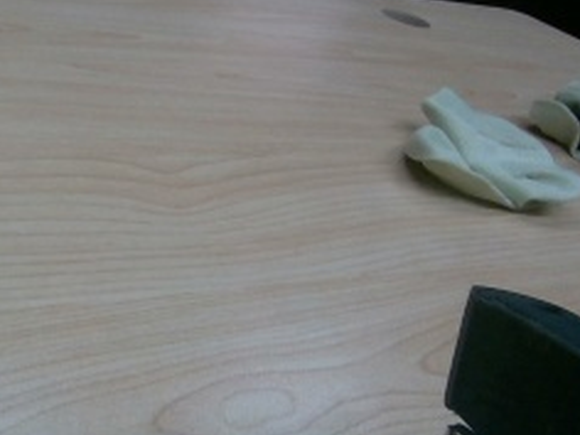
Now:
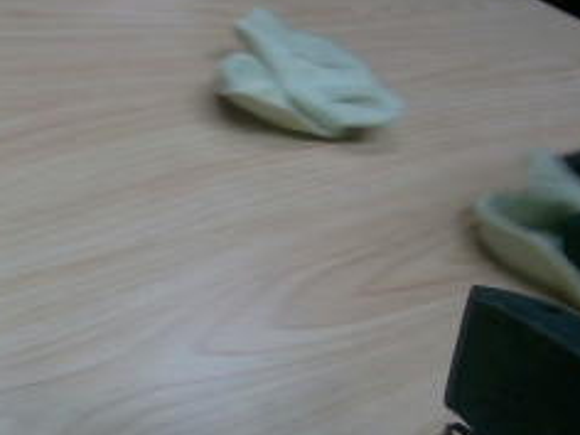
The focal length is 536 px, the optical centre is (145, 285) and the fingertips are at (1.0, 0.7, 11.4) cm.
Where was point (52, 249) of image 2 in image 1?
[289, 269]
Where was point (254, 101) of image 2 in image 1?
[450, 169]
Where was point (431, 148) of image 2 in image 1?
out of view
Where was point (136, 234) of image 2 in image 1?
[354, 267]
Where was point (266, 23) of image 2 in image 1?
[452, 102]
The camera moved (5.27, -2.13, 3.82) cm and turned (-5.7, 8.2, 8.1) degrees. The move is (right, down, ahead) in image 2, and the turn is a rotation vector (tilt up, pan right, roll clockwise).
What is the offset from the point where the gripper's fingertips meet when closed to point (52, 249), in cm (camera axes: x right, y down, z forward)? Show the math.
Match in image 1: (289, 269)
Lens distortion: small
Without the rotation = (289, 269) rotated by (5.7, -8.2, -8.1) degrees = (203, 202)
Shift in x = 203 - 52 = 151 px
Pixels from centre = 203 - 145 = 58 px
Depth = (focal length · move right - pixels from centre · move ahead) / shift = (536 · 5.27 - 58 · 3.82) / 151 = (2824.72 - 221.56) / 151 = 2603.16 / 151 = 17.2 cm
Right of the camera = (x - centre x) · depth / focal length = (52 - 145) · 17.2 / 536 = -3.0 cm
Down from the camera = (y - centre y) · depth / focal length = (249 - 285) · 17.2 / 536 = -1.2 cm
Offset = (right, down, depth) - fingertips = (-3.0, -1.2, 17.2) - (1.0, 0.7, 11.4) = (-4.0, -1.9, 5.8) cm
Between the fingers? no
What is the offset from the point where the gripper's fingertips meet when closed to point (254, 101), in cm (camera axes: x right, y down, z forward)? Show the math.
Match in image 1: (450, 169)
Lens distortion: small
Without the rotation = (450, 169) rotated by (5.7, -8.2, -8.1) degrees = (341, 86)
Shift in x = 341 - 254 = 87 px
Pixels from centre = 341 - 145 = 196 px
Depth = (focal length · move right - pixels from centre · move ahead) / shift = (536 · 5.27 - 196 · 3.82) / 87 = (2824.72 - 748.72) / 87 = 2076 / 87 = 23.9 cm
Right of the camera = (x - centre x) · depth / focal length = (254 - 145) · 23.9 / 536 = 4.9 cm
Down from the camera = (y - centre y) · depth / focal length = (101 - 285) · 23.9 / 536 = -8.2 cm
Offset = (right, down, depth) - fingertips = (4.9, -8.2, 23.9) - (1.0, 0.7, 11.4) = (3.9, -8.9, 12.5) cm
Between the fingers? no
